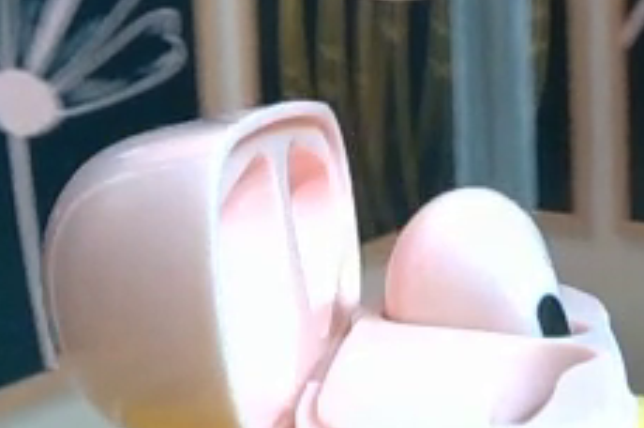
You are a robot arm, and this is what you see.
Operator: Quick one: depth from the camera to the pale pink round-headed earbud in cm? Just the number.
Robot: 8.2
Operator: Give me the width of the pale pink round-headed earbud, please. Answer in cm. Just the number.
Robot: 1.2
